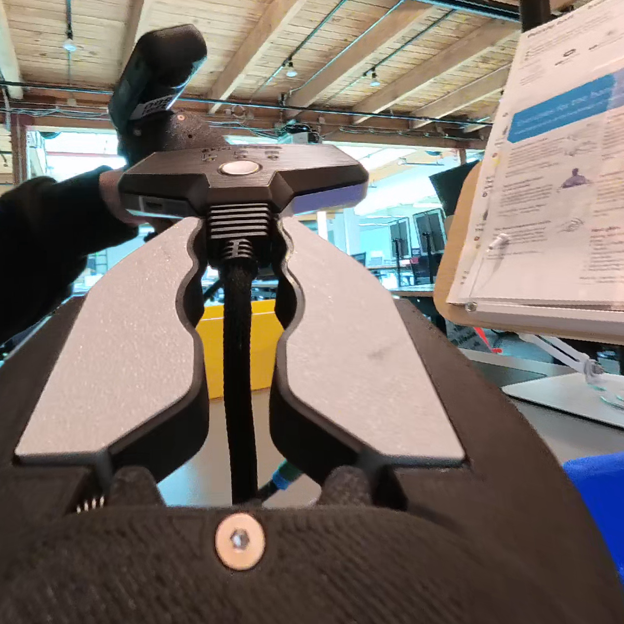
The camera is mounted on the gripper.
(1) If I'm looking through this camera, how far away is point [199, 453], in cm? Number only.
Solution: 38.4
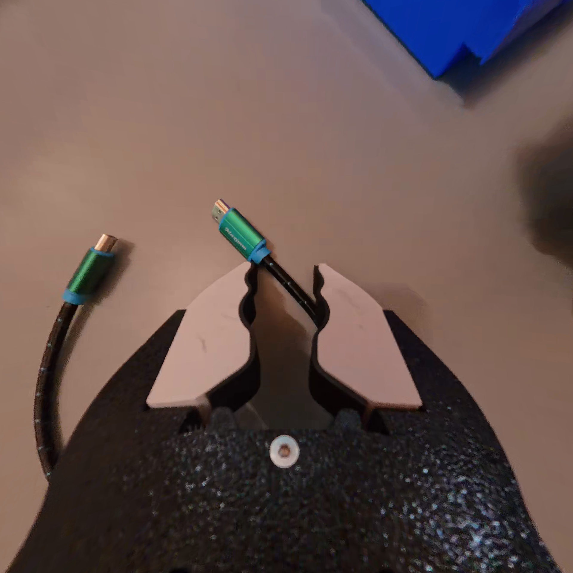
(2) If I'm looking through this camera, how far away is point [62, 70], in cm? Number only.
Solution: 15.6
